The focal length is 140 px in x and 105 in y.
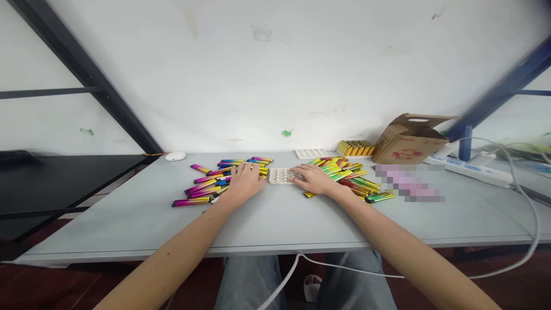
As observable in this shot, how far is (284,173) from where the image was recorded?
0.424 m

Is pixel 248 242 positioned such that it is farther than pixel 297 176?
No

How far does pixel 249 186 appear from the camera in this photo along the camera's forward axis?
1.036ft

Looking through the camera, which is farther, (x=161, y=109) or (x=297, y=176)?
(x=161, y=109)

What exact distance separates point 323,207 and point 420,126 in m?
0.457

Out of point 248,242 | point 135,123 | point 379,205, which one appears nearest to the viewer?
point 248,242

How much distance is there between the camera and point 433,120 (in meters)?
0.410

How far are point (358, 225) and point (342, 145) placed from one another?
368 millimetres

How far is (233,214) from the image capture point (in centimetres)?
27.5

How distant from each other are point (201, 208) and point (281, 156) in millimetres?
329

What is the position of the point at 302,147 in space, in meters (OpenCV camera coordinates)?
(0.099, -0.045, 0.559)

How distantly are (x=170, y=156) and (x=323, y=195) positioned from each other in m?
0.553

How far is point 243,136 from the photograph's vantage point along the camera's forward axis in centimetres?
53.8

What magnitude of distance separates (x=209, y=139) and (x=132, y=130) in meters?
0.237

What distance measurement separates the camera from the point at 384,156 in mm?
476

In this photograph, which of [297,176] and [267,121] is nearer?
[297,176]

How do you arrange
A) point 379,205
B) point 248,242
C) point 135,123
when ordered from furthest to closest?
point 135,123 → point 379,205 → point 248,242

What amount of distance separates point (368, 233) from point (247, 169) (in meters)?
0.303

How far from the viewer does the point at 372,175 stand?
0.450 meters

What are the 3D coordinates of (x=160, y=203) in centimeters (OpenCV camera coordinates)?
(-28.7, 15.3, 33.4)

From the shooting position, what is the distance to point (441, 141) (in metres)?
0.390

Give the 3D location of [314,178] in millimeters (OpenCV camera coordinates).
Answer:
(90, 77, 341)

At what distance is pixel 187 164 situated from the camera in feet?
1.564
